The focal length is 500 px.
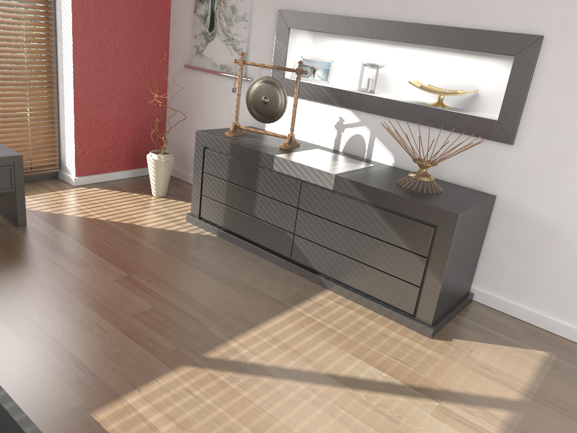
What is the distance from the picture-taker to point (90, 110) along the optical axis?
359cm

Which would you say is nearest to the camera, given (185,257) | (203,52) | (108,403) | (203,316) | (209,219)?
(108,403)

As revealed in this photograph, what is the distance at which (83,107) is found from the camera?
3.54 meters

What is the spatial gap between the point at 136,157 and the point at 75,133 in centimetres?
55

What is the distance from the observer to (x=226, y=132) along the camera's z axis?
3156 mm

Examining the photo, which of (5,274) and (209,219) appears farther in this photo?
(209,219)

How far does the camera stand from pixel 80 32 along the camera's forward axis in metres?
3.36

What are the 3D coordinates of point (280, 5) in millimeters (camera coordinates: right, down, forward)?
(-52, -1348, 3192)

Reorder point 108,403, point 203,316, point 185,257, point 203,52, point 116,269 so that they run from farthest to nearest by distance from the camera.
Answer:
point 203,52 → point 185,257 → point 116,269 → point 203,316 → point 108,403

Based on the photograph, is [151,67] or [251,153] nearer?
[251,153]

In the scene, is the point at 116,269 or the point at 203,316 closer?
the point at 203,316

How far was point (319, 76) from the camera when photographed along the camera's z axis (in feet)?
10.6

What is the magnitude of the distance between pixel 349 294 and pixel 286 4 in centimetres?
186

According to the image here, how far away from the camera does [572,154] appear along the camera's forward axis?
2317mm

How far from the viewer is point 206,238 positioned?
3.07 meters

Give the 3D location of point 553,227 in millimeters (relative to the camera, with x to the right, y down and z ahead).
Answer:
(1287, 53, 2425)

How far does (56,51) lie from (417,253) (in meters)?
2.84

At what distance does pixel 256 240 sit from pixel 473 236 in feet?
3.94

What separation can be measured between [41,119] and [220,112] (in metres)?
1.25

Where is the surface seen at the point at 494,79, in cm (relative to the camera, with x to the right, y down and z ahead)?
(111, -74, 270)

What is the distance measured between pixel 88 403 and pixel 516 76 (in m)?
2.29

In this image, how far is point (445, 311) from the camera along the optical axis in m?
2.44

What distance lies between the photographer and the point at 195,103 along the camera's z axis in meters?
3.87
